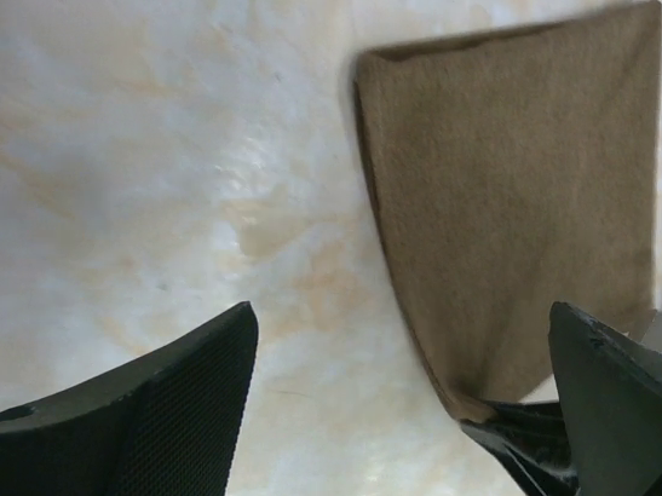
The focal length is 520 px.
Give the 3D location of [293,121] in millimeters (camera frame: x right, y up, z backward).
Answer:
(-14, 51, -213)

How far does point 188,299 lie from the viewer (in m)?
0.208

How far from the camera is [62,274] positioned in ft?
0.600

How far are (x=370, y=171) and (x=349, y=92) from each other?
36 millimetres

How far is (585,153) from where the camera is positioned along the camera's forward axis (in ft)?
1.061

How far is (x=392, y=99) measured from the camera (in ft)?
0.774

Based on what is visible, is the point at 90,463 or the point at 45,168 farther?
the point at 45,168

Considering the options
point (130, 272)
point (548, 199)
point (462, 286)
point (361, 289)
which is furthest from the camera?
point (548, 199)

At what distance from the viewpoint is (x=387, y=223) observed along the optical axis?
25.1cm

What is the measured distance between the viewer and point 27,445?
0.063 metres

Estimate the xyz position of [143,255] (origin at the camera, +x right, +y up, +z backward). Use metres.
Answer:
(-0.065, -0.003, -0.195)

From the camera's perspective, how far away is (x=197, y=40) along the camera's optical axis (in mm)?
187

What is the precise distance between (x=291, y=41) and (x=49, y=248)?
112 mm

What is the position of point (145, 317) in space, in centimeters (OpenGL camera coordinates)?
(-6.6, -2.5, -20.1)

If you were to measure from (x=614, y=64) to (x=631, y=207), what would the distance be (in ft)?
0.394

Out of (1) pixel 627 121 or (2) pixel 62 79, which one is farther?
(1) pixel 627 121

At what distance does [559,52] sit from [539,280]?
0.142m

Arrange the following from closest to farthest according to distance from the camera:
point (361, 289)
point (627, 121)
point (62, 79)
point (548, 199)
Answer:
point (62, 79)
point (361, 289)
point (548, 199)
point (627, 121)

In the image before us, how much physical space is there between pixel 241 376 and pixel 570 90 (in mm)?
264

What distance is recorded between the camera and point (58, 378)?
190 millimetres

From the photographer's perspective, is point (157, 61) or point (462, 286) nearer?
point (157, 61)

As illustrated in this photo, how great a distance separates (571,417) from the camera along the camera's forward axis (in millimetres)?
122

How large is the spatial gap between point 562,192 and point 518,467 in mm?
171
